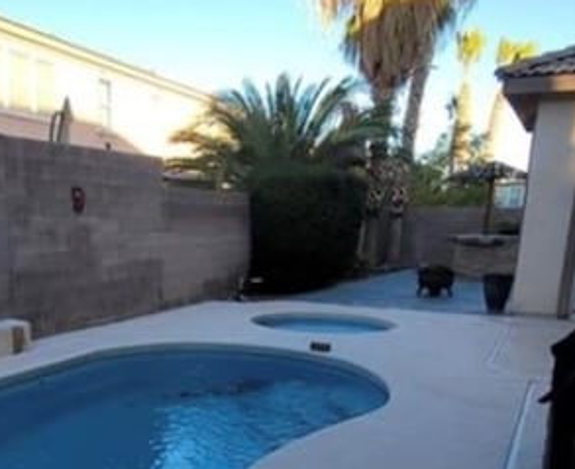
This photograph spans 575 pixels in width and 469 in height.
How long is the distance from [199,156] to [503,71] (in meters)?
6.59

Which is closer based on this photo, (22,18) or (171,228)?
(171,228)

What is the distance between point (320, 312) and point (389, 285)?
398cm

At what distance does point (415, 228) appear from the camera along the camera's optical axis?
1801 cm

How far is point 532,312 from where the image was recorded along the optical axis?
9.10m

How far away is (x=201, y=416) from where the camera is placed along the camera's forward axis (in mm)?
5584

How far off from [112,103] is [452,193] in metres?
11.0

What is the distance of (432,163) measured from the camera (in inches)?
978

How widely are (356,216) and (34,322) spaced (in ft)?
25.8

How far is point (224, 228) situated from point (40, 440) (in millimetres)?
6920

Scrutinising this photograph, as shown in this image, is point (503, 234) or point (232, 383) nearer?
point (232, 383)

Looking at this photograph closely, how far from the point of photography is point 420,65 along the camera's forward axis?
47.0 ft

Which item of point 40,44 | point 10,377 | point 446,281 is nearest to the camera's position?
point 10,377

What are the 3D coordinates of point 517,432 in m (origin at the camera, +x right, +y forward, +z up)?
(1.63, 4.43, -1.45)

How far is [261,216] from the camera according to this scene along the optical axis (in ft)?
39.4

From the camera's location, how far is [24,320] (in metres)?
6.90

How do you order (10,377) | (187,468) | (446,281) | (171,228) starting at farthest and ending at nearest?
(446,281)
(171,228)
(10,377)
(187,468)

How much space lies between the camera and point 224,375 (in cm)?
677

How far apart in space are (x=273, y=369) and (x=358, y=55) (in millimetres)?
9479

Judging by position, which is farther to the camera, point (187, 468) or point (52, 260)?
point (52, 260)

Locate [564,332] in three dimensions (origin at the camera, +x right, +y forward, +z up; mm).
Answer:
(3503, 8125, -1312)

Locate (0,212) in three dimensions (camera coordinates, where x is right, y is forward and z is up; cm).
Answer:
(-338, 671, 25)

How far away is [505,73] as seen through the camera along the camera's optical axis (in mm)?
8788
